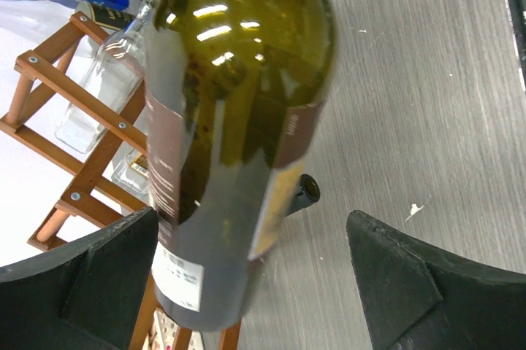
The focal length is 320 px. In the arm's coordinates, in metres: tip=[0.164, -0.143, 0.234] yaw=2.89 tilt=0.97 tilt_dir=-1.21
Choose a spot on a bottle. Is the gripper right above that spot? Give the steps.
Bottle: pixel (240, 54)
Going straight down, the gripper lands at: (251, 214)
Gap right in the image ≈ 0.029 m (as if seen from straight overhead; perspective puts the point's pixel left of the landing spot)
Gap up in the image ≈ 0.061 m
Image right, in the arm's axes = (cos(yaw), sin(yaw)) = (cos(2.89), sin(2.89)) = (-0.969, 0.249)
Image up, in the arm's axes = (-sin(yaw), cos(yaw)) = (-0.249, -0.969)
Move = gap right · image right + gap up · image up = 0.029 · (-0.969, 0.249) + 0.061 · (-0.249, -0.969) = (-0.043, -0.052) m
Target = tip + move = (0.164, -0.143) + (-0.043, -0.052) = (0.121, -0.195) m
Distance to move = √((-0.043)² + (-0.052)²) = 0.067 m
Lined up (within 0.02 m)? 0.067 ≥ 0.02, so no
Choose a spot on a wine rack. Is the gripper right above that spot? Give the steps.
Wine rack: pixel (43, 63)
Going straight down, the gripper lands at: (251, 214)
Gap right in the image ≈ -0.286 m
Gap up in the image ≈ 0.111 m
Image right, in the arm's axes = (cos(yaw), sin(yaw)) = (cos(2.89), sin(2.89)) = (-0.969, 0.249)
Image up, in the arm's axes = (-sin(yaw), cos(yaw)) = (-0.249, -0.969)
Move = gap right · image right + gap up · image up = -0.286 · (-0.969, 0.249) + 0.111 · (-0.249, -0.969) = (0.249, -0.179) m
Target = tip + move = (0.164, -0.143) + (0.249, -0.179) = (0.413, -0.322) m
Distance to move = √(0.249² + (-0.179)²) = 0.307 m
Lined up (within 0.02 m)? 0.307 ≥ 0.02, so no
